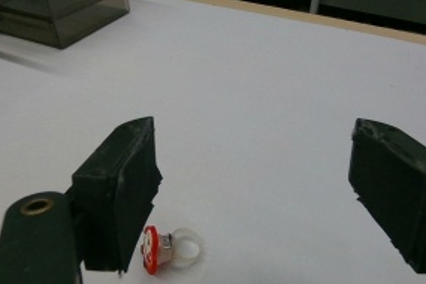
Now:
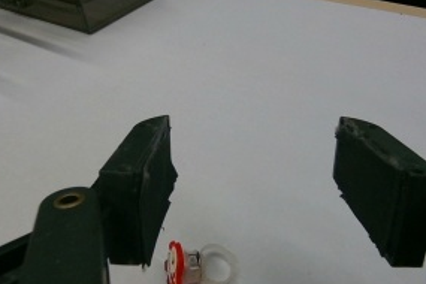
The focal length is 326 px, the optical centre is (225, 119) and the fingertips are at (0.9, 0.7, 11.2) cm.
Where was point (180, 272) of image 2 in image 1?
[155, 251]
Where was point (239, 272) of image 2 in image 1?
[207, 251]
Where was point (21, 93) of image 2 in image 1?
out of view
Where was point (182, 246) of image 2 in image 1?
[156, 228]
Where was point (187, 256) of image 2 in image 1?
[161, 237]
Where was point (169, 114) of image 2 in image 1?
[153, 116]
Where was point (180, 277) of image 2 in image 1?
[155, 255]
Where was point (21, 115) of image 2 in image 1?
out of view
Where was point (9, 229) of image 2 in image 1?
out of view
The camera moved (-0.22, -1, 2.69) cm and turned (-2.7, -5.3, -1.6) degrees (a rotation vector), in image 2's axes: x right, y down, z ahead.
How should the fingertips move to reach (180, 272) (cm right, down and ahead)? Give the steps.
Match in image 1: (155, 251)
Lens distortion: small
With the camera's turn undone = (155, 251) rotated by (2.7, 5.3, 1.6) degrees = (184, 230)
Shift in y = 230 − 272 = -42 px
Pixels from centre = 230 − 119 = 111 px
Depth = (focal length × move down − pixels from centre × move ahead) ÷ shift = (326 × (-1) − 111 × 2.69) ÷ (-42) = (-326 − 298.59) ÷ (-42) = -624.59 ÷ (-42) = 14.9 cm
Right of the camera = (x − centre x) × depth ÷ focal length = (180 − 225) × 14.9 ÷ 326 = -2.1 cm
Down from the camera = (y − centre y) × depth ÷ focal length = (272 − 119) × 14.9 ÷ 326 = 7.0 cm
From the fingertips = (right, down, depth) − fingertips = (-2.1, 7.0, 14.9) − (0.9, 0.7, 11.2) = (-3.0, 6.3, 3.7) cm
Would the fingertips close on that exact spot? no
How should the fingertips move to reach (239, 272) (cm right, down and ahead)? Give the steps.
Match in image 1: (207, 251)
Lens distortion: small
With the camera's turn undone = (207, 251) rotated by (2.7, 5.3, 1.6) degrees = (234, 233)
Shift in y = 233 − 272 = -39 px
Pixels from centre = 233 − 119 = 114 px
Depth = (focal length × move down − pixels from centre × move ahead) ÷ shift = (326 × (-1) − 114 × 2.69) ÷ (-39) = (-326 − 306.66) ÷ (-39) = -632.66 ÷ (-39) = 16.2 cm
Right of the camera = (x − centre x) × depth ÷ focal length = (239 − 225) × 16.2 ÷ 326 = 0.7 cm
Down from the camera = (y − centre y) × depth ÷ focal length = (272 − 119) × 16.2 ÷ 326 = 7.6 cm
From the fingertips = (right, down, depth) − fingertips = (0.7, 7.6, 16.2) − (0.9, 0.7, 11.2) = (-0.2, 6.9, 5.0) cm
Would the fingertips close on that exact spot? no
